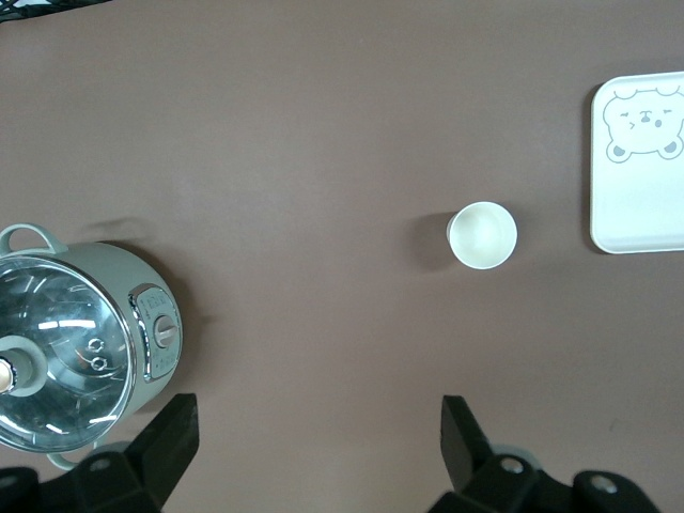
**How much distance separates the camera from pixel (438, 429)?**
23.5 in

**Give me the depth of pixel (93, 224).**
23.5 in

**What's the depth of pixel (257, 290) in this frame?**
23.3 in

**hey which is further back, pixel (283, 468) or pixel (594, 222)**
Pixel (283, 468)

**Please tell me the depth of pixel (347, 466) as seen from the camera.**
24.2 in

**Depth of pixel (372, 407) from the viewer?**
23.7 in

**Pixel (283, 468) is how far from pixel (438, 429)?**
9.5 in

